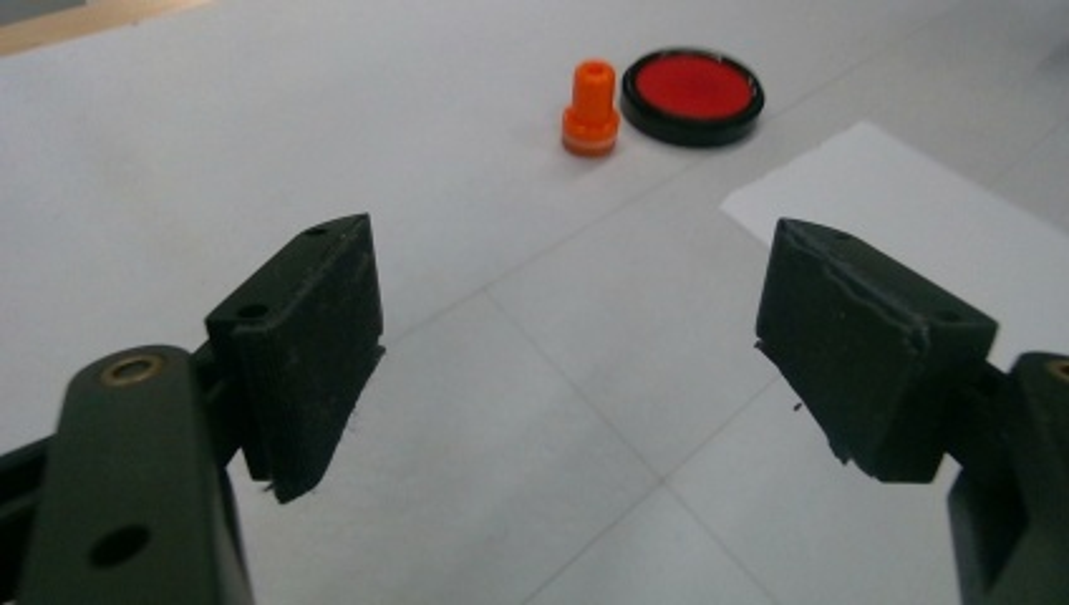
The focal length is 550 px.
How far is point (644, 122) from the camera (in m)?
0.255
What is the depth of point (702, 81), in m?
0.267
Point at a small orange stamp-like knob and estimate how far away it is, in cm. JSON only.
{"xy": [591, 117], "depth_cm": 23.9}
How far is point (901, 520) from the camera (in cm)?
15.4
